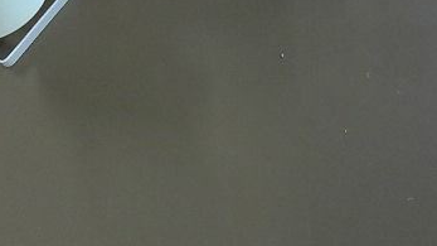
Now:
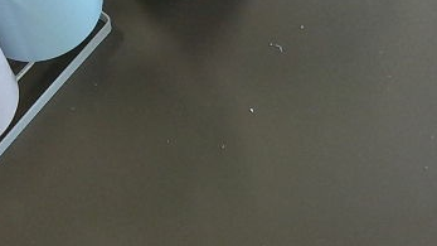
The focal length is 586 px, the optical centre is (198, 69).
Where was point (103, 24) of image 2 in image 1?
out of view
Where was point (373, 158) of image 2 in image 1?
out of view
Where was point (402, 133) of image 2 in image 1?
out of view
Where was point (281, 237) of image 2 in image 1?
[373, 44]
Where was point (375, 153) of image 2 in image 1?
out of view
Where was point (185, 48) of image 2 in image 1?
out of view
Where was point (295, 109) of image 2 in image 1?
out of view
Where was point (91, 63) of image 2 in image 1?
out of view
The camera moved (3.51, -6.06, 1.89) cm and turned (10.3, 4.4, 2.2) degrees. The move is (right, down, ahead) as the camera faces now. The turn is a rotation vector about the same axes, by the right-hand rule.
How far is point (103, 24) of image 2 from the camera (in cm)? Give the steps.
Match in image 1: out of view, so can't triangulate
Depth by eye ≈ 43.9 cm
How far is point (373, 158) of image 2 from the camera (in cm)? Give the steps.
Match in image 1: out of view, so can't triangulate
Depth by eye ≈ 41.9 cm
